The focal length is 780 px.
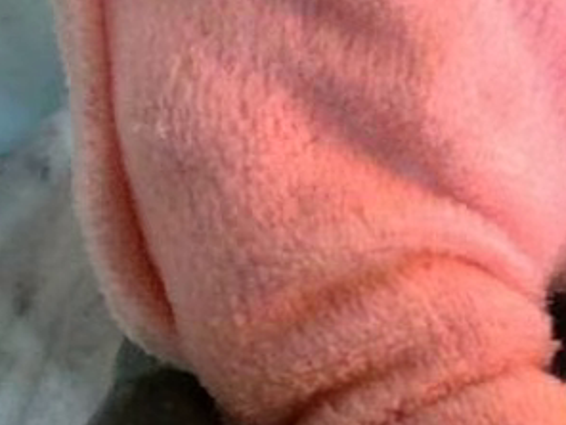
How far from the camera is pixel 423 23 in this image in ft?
0.221

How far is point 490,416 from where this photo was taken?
0.203ft

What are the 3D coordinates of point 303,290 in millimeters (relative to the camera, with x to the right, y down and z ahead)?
(2, 7, 66)

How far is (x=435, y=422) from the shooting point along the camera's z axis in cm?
6.3

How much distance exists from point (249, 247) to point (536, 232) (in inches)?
1.22

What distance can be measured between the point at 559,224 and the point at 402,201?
0.076 feet

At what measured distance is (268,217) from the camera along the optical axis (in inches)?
2.61

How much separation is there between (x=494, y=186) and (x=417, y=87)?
1.3 cm

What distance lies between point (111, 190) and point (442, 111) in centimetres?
3.2

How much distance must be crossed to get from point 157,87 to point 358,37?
0.018 meters

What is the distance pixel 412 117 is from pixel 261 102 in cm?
1.3

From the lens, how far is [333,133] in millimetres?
68

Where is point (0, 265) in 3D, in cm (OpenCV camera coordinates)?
(-13.1, 2.5, 36.5)

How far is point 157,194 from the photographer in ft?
0.230

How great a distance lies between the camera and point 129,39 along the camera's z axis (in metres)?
0.073

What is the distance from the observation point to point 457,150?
7.0 centimetres

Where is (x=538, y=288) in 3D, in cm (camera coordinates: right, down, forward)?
(2.6, 0.8, 7.8)

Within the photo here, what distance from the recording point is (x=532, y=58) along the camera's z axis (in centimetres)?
7.2
